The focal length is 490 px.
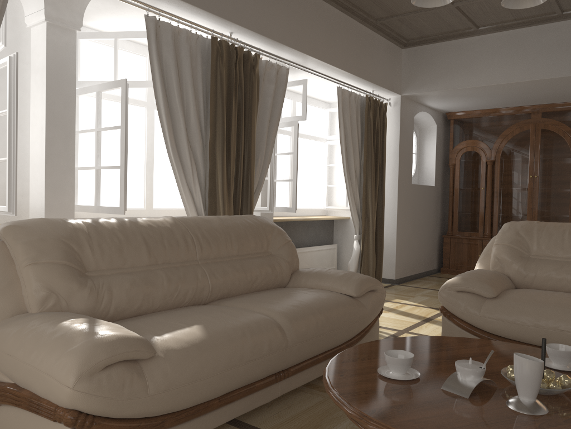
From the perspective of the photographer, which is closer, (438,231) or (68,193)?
(68,193)

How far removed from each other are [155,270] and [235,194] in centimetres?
161

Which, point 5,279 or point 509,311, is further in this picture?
point 509,311

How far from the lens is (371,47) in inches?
211

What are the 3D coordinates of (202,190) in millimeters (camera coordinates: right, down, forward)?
(-634, -184, 3759)

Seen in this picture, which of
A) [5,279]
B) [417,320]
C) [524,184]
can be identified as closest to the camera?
[5,279]

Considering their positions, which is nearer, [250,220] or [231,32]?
[250,220]

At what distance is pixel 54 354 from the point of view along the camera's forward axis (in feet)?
5.12

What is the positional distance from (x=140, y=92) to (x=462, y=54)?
140 inches

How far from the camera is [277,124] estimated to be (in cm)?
437

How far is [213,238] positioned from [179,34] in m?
1.61

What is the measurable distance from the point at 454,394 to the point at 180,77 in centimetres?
281

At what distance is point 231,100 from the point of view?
3.80m

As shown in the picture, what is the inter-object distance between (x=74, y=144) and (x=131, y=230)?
3.92ft

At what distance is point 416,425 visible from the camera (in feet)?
4.52

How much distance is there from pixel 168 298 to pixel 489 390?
1461 millimetres

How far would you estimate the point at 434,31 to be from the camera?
17.9 ft

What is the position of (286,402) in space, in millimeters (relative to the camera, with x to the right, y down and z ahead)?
(4, 936, 2467)

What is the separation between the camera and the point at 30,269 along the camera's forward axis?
197 centimetres

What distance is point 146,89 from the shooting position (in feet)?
14.1

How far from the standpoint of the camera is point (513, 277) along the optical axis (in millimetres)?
3361

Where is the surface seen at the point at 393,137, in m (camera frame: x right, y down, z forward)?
(1.32, -0.94, 6.06)

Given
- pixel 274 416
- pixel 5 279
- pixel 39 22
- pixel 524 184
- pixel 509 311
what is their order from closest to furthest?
pixel 5 279
pixel 274 416
pixel 509 311
pixel 39 22
pixel 524 184
